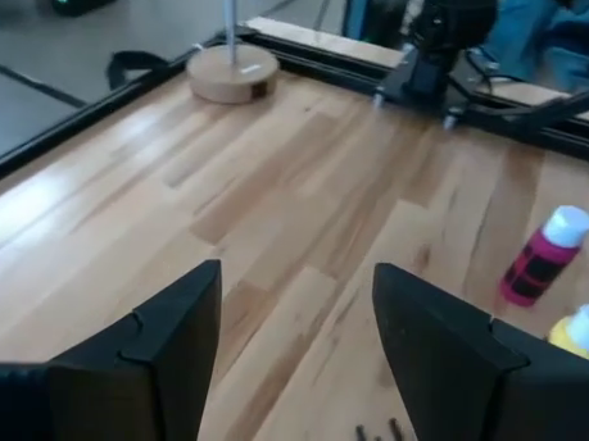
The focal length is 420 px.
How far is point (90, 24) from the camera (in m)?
3.087
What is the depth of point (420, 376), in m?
0.080
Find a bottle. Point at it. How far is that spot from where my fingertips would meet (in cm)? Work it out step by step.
Where the fingertips would meet: at (299, 286), depth ≈ 11.0 cm
Bottle: at (549, 250), depth ≈ 32.7 cm
Ahead = object depth - fingertip depth = 32.7 - 11.0 = 21.7 cm
Right of the fingertips ≈ 21.9 cm
Down from the fingertips ≈ 1.0 cm
Straight-line distance = sqrt(ahead^2 + right^2 + down^2) = sqrt(21.7^2 + 21.9^2 + 1.0^2) = 30.8 cm
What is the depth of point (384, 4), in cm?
177.8
